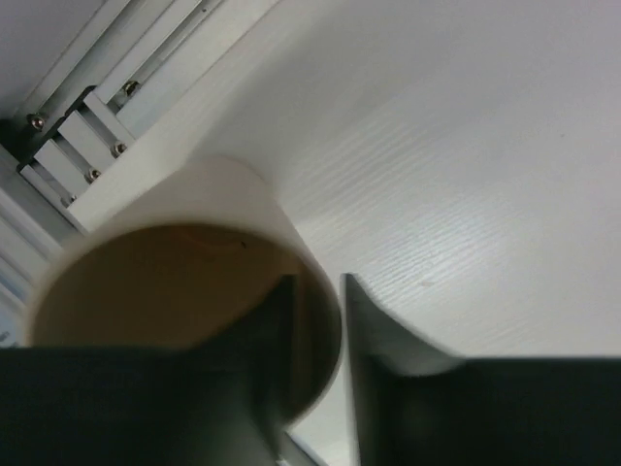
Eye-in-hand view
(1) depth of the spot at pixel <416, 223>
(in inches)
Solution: 8.5 inches.
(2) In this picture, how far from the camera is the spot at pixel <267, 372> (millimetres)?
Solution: 79 millimetres.
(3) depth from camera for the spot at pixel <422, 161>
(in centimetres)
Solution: 20.1 centimetres.
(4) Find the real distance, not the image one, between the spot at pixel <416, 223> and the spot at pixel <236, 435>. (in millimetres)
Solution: 175 millimetres.
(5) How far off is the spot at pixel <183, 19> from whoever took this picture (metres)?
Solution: 0.197 metres.
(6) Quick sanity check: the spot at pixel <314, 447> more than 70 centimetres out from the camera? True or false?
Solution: False.
